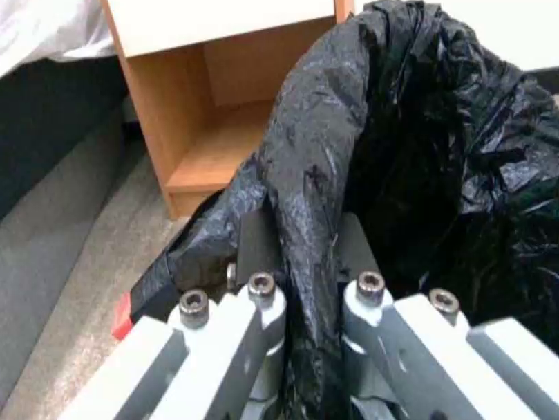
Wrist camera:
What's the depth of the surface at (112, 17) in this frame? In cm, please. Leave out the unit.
55.2
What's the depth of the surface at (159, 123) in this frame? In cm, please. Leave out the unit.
67.6
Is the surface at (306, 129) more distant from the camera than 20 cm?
no
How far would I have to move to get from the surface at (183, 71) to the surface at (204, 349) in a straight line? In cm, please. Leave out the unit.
76.9
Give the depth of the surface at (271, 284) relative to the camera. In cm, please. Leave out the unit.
9.3
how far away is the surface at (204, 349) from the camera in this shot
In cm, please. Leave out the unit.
7.4
